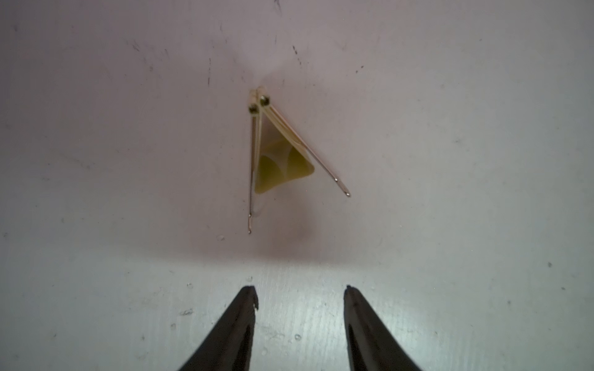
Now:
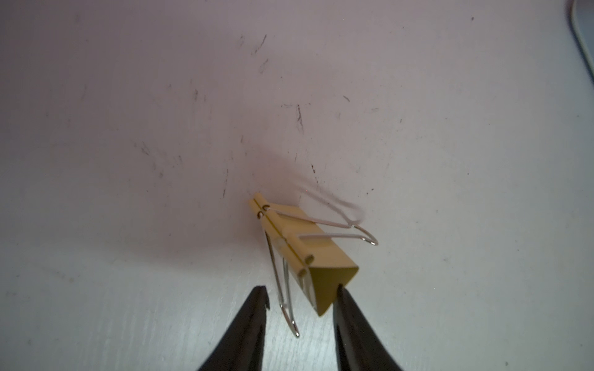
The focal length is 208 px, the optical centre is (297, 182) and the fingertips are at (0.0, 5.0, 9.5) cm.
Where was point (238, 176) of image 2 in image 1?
[221, 65]
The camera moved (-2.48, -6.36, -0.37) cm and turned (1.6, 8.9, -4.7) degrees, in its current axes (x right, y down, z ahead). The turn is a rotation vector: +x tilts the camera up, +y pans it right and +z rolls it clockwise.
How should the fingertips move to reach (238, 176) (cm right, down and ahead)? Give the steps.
In image 1: (221, 65)
Lens distortion: small
Corrected for the turn = (221, 65) rotated by (-1.6, -8.9, 4.7) degrees = (194, 57)
Shift in y = 57 - 176 = -119 px
Pixels from centre = 57 - 182 = -125 px
Depth = (focal length * move down - pixels from centre * move ahead) / shift = (208 * (-6.36) - (-125) * (-0.37)) / (-119) = (-1322.88 - 46.25) / (-119) = -1369.13 / (-119) = 11.5 cm
Right of the camera = (x - centre x) * depth / focal length = (238 - 297) * 11.5 / 208 = -3.3 cm
Down from the camera = (y - centre y) * depth / focal length = (176 - 182) * 11.5 / 208 = -0.3 cm
From the fingertips = (right, down, depth) - fingertips = (-3.3, -0.3, 11.5) - (0.0, 5.0, 9.5) = (-3.3, -5.3, 2.0) cm
Would the fingertips close on that exact spot? no
